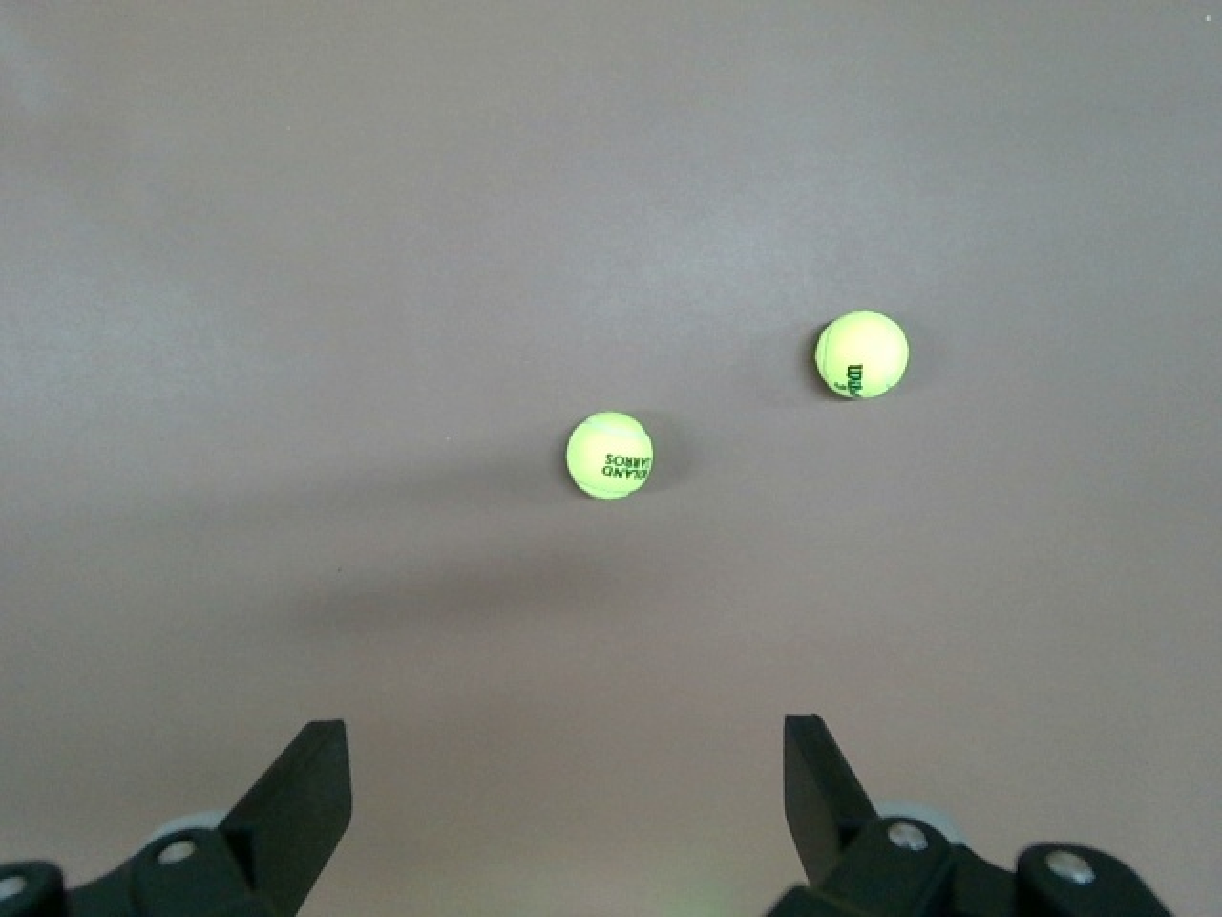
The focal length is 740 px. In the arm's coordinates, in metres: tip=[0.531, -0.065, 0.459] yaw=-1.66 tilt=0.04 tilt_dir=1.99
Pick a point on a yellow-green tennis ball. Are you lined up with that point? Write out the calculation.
Yellow-green tennis ball: pixel (608, 457)
Spot straight below the gripper: (616, 466)
Error right in the image ~ -0.007 m
Error up in the image ~ 0.007 m
Image right, in the arm's axes = (cos(yaw), sin(yaw)) = (cos(-1.66), sin(-1.66)) = (-0.089, -0.996)
Image up, in the arm's axes = (-sin(yaw), cos(yaw)) = (0.996, -0.089)
Move = error right * image right + error up * image up = -0.007 * (-0.089, -0.996) + 0.007 * (0.996, -0.089) = (0.008, 0.006) m
New position = tip + move = (0.531, -0.065) + (0.008, 0.006) = (0.539, -0.059) m
Length of the move = sqrt(0.008**2 + 0.006**2) = 0.010 m
Lined up (within 0.02 m)? 0.010 < 0.02, so yes
